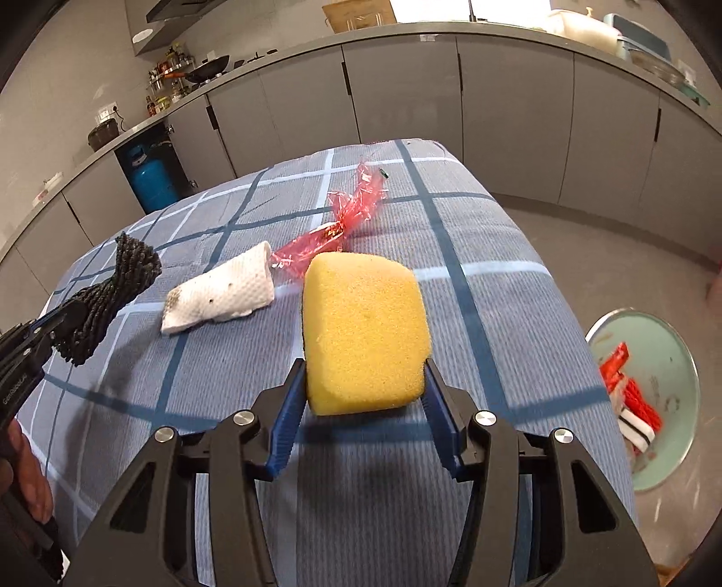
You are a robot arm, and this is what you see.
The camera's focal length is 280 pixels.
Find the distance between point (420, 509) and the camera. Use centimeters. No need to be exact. 9 centimeters
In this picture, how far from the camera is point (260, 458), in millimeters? 61 millimeters
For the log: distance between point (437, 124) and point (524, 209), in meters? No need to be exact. 0.50 meters
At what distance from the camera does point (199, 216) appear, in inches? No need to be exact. 13 inches
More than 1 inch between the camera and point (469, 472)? yes
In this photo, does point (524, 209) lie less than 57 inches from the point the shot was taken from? yes
